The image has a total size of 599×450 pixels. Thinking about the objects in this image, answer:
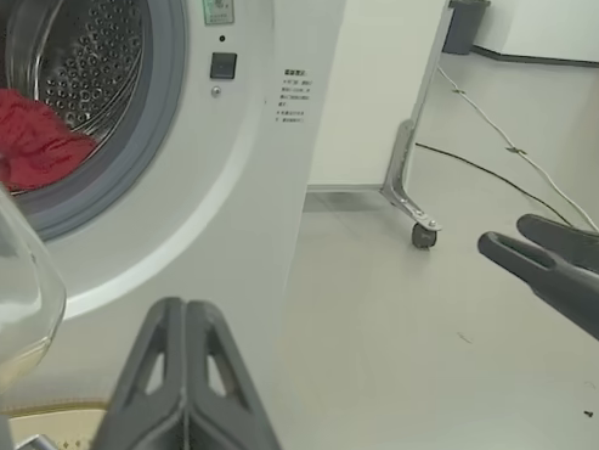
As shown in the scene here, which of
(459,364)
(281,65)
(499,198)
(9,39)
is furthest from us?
(499,198)

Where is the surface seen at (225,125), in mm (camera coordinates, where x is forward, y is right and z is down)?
(505, -63, -82)

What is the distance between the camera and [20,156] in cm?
51.6

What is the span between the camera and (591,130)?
8.035 ft

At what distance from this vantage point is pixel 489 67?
3.290 meters

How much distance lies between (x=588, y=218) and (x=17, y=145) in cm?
148.3

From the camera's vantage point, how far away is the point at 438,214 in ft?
4.929

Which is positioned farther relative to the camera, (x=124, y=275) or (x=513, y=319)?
(x=513, y=319)

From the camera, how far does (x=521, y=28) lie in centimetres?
330.7

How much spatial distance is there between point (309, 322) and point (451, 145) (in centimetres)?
118.5

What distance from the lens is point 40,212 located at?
0.465m

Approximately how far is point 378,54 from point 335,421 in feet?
2.434

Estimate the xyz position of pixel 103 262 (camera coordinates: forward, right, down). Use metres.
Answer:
(0.514, -0.176, 0.035)

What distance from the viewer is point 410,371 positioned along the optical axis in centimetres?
93.9

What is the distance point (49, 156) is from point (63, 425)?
25.9cm

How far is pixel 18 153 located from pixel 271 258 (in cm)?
25.8

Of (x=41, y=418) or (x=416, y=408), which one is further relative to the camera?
(x=416, y=408)

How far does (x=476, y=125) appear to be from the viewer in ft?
7.399

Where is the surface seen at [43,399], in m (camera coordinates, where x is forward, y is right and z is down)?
(0.536, -0.249, 0.172)

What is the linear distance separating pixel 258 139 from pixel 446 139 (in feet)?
5.424

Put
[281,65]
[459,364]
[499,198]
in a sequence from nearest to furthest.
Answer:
[281,65]
[459,364]
[499,198]

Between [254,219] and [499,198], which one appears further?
[499,198]

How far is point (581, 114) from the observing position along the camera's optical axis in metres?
2.645
